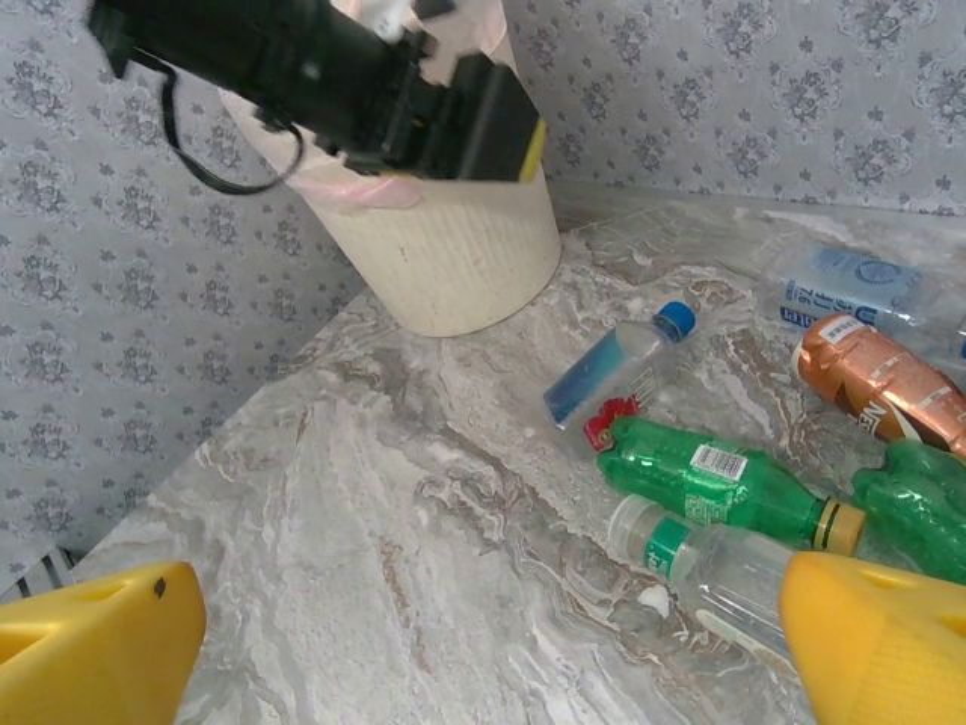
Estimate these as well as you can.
1. Suppose the copper-orange bottle at (900, 399) and a cup placed at the exact middle of the image trade positions. Which way does the cup travel, right or left?
Right.
2. Would a block dropped immediately to the image-right of the copper-orange bottle at (900, 399) crowd the space between the copper-orange bottle at (900, 399) and the green bottle at (705, 479)?
No.
3. Of two statements, 'the green bottle at (705, 479) is left of the centre' and 'the green bottle at (705, 479) is right of the centre', which is true, the second or the first?
The second.
